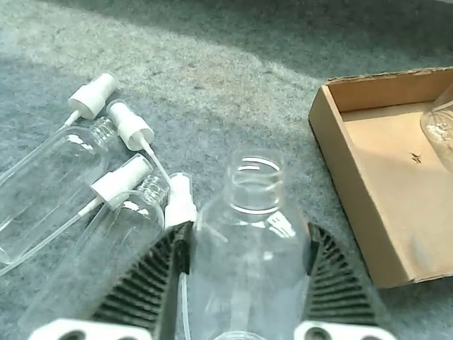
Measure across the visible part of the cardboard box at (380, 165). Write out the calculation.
Actual size ≈ 16.9 cm
Endpoints: (380, 74), (380, 287)
Size in pixels = 287 - 74 = 213 px
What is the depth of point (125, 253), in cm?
22.0
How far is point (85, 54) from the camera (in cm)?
29.4
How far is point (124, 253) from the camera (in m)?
0.219
